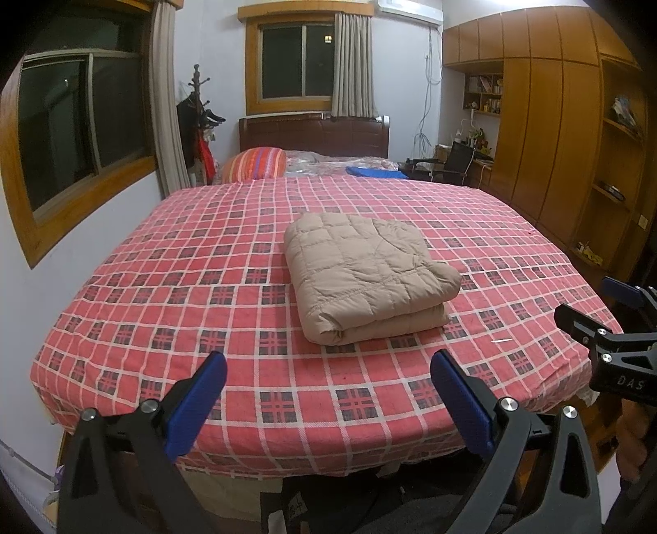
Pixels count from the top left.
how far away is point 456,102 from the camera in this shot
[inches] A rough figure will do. 109 inches
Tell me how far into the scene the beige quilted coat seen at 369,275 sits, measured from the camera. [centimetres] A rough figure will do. 33 centimetres
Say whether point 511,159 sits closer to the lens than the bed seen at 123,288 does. No
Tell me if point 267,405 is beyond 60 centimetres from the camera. No
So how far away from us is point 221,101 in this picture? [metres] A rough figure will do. 2.58 metres
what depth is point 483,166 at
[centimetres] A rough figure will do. 213 centimetres
